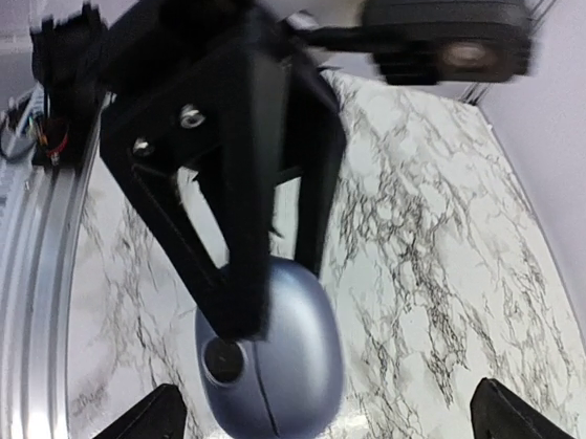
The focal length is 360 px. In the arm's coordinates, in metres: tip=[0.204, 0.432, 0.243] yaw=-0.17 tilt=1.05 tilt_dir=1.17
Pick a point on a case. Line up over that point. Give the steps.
Case: at (278, 364)
Going straight down, the gripper lands at: (327, 408)
Gap right in the image ≈ -0.015 m
Gap up in the image ≈ 0.013 m
Image right, in the arm's axes = (cos(yaw), sin(yaw)) = (cos(-0.17), sin(-0.17)) = (0.986, -0.169)
Image up, in the arm's axes = (-sin(yaw), cos(yaw)) = (0.169, 0.986)
Move = gap right × image right + gap up × image up = -0.015 × (0.986, -0.169) + 0.013 × (0.169, 0.986) = (-0.013, 0.015) m
Target = tip + move = (0.204, 0.432) + (-0.013, 0.015) = (0.191, 0.447) m
Distance to move = √((-0.013)² + 0.015²) = 0.01985 m
Lined up to begin with (within 0.02 m)? 0.01985 < 0.02, so yes
